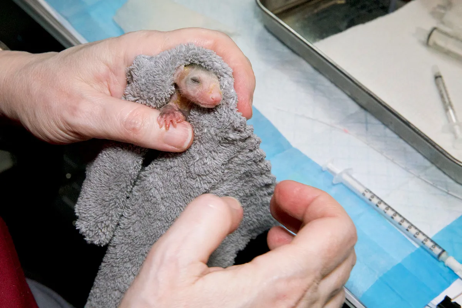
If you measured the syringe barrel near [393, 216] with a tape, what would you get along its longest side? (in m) About 0.074 m
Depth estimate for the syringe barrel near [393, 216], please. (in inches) About 9.5 in
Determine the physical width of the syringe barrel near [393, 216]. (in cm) About 0.7 cm
